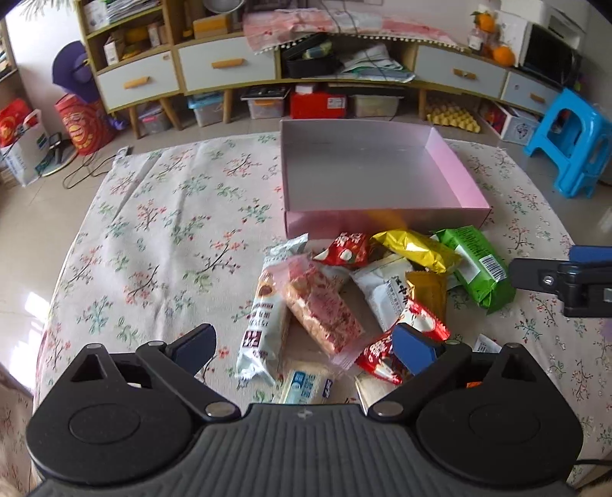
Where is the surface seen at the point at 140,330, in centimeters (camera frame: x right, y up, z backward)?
(-16.3, -7.2, -24.7)

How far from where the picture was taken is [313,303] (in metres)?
0.219

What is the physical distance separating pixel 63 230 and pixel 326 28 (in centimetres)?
121.1

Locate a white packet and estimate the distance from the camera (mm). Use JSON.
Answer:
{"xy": [264, 325], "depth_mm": 222}

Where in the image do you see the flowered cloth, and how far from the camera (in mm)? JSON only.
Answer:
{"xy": [172, 229], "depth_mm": 317}

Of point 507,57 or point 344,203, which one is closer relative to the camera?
point 344,203

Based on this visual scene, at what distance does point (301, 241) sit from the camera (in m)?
0.272

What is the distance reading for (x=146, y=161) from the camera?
410 millimetres

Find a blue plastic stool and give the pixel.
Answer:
(574, 142)

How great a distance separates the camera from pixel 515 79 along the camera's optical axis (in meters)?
0.818

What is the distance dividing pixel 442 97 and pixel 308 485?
62.38 inches

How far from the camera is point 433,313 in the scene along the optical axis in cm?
22.3

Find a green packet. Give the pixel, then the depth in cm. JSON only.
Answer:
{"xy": [478, 264], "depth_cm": 24.5}

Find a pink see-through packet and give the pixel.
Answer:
[321,306]

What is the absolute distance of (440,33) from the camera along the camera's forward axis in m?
0.767

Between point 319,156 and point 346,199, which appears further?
point 319,156

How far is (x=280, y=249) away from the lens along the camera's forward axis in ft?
0.897

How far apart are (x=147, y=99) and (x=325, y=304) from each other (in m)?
1.181

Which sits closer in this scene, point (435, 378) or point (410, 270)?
point (435, 378)

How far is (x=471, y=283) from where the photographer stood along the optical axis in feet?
0.834

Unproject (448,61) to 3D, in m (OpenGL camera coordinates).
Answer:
(0.583, 0.795, -0.821)

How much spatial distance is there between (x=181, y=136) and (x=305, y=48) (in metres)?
0.627

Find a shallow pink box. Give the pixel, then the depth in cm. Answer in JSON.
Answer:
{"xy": [451, 161], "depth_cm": 35.7}
